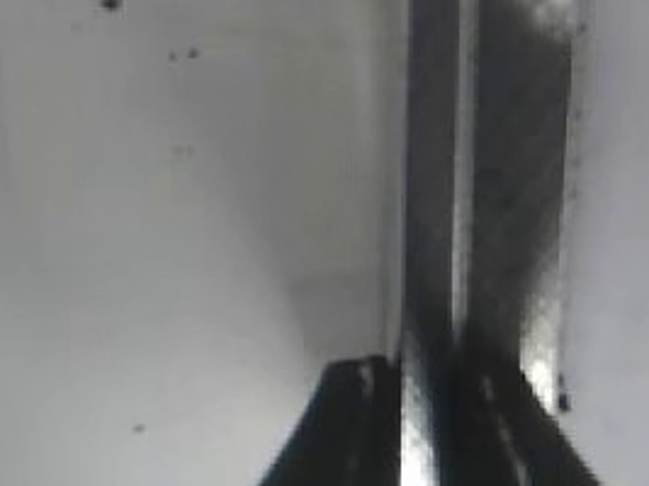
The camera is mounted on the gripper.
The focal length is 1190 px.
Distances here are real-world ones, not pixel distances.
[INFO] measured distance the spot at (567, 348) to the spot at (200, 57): 4.7 cm.
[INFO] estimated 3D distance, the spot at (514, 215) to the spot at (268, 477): 3.5 cm.
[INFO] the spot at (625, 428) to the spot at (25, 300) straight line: 6.2 cm.
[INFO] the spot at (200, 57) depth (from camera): 11.0 cm.
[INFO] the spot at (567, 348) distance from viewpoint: 12.1 cm.
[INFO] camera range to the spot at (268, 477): 9.7 cm.
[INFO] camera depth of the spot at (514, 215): 11.4 cm.
